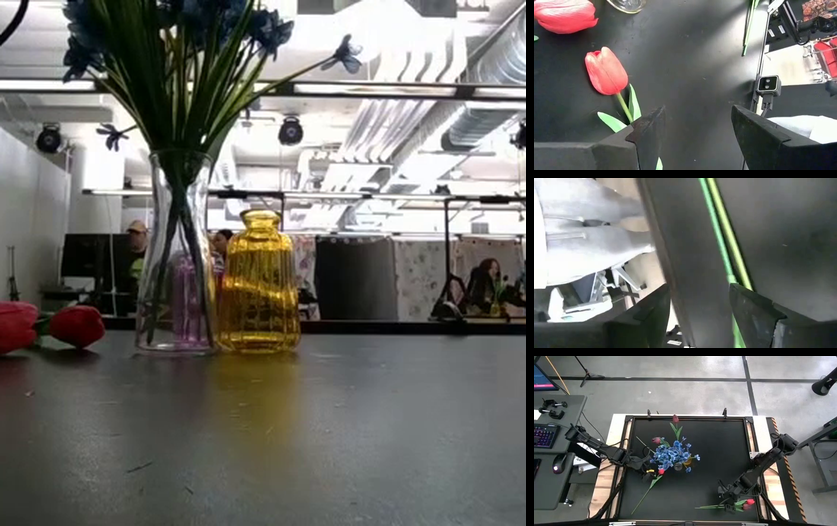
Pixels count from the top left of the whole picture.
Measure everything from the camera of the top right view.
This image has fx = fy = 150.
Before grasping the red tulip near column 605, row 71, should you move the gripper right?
No.
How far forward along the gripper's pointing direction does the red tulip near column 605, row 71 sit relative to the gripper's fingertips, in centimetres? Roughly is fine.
6
